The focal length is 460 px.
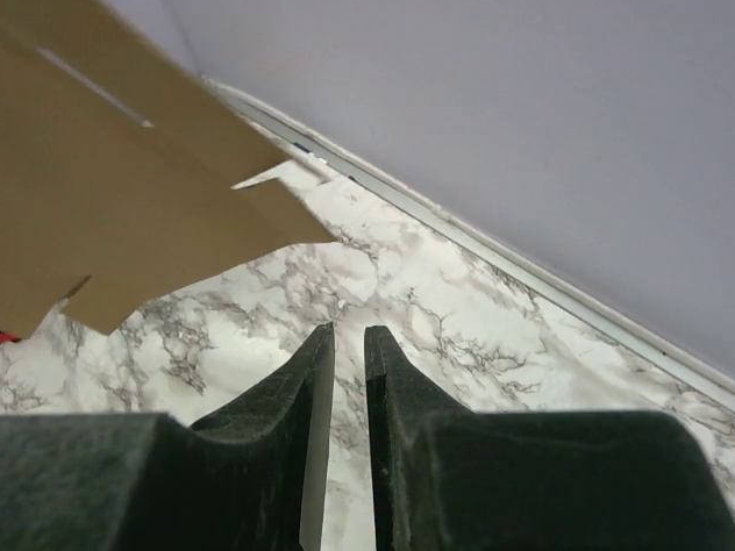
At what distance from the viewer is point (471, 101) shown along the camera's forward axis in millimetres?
422

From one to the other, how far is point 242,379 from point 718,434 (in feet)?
1.50

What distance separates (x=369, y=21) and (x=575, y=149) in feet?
0.78

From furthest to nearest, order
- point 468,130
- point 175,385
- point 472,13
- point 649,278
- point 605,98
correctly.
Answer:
point 175,385 → point 468,130 → point 649,278 → point 472,13 → point 605,98

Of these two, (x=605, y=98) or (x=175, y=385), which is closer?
(x=605, y=98)

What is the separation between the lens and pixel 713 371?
0.41 meters

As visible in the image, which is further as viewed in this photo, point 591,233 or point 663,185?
point 591,233

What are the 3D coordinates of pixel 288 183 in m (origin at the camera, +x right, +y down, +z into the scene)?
(-0.115, -0.135, 0.673)

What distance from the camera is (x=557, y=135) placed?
0.37 m

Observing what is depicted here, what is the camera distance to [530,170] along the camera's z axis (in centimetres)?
42.6

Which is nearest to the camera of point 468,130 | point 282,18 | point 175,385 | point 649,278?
point 649,278

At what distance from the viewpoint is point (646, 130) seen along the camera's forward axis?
31.2 cm

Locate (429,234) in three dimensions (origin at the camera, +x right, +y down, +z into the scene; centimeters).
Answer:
(7.7, -5.1, 56.5)

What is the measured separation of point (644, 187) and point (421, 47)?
9.04 inches

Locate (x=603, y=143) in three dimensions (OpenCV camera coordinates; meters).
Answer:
(0.179, -0.100, 0.345)

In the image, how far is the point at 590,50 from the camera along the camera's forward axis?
30.1 cm

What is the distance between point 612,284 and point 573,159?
0.473ft

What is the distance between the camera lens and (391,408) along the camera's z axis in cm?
8.1

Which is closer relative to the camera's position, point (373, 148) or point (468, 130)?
point (468, 130)

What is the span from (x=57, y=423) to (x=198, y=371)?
0.54m

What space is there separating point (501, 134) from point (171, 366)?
17.55 inches

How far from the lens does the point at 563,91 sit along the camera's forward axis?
1.114ft

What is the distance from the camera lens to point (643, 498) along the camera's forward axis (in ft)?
0.10
